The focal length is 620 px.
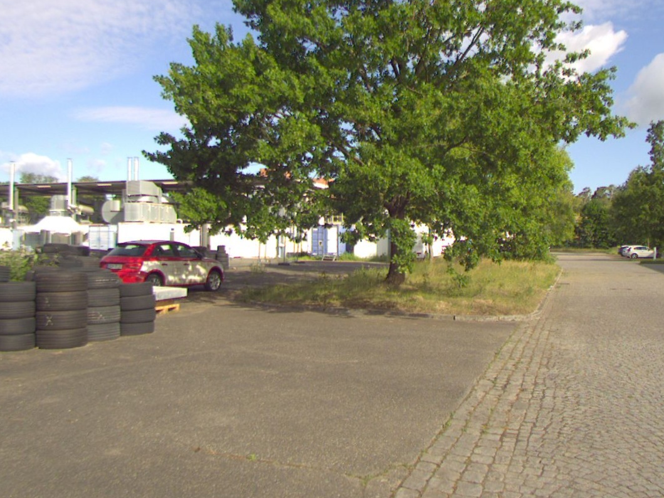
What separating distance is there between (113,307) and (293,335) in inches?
107

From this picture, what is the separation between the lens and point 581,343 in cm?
968

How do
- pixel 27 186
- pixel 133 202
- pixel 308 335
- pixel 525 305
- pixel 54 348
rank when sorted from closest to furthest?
1. pixel 54 348
2. pixel 308 335
3. pixel 525 305
4. pixel 133 202
5. pixel 27 186

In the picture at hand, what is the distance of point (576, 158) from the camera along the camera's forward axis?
31769 millimetres

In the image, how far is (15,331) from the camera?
27.9 feet

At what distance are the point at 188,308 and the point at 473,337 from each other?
662cm

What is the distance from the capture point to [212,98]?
38.6 ft

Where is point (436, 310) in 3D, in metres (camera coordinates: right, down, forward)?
(2.23, 1.25, 13.21)

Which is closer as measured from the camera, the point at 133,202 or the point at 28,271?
the point at 28,271

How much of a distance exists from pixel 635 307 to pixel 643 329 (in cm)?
421

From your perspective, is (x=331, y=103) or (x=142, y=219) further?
(x=142, y=219)

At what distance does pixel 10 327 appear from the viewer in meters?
8.43

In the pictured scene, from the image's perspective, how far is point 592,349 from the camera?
29.9 feet

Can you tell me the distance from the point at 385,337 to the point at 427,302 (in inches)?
162

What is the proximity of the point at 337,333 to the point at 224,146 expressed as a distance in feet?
20.0

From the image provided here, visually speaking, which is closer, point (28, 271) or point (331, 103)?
point (28, 271)

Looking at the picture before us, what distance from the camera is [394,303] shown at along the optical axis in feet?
45.0

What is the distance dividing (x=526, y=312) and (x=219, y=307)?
6834 millimetres

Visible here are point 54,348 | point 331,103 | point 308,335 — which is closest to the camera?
point 54,348

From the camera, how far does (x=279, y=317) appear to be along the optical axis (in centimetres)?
1227

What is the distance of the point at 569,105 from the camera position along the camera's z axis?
13.3m

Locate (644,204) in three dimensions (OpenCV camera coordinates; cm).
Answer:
(3034, -418, 5959)

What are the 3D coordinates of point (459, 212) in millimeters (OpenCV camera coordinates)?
(2425, -656, 11687)
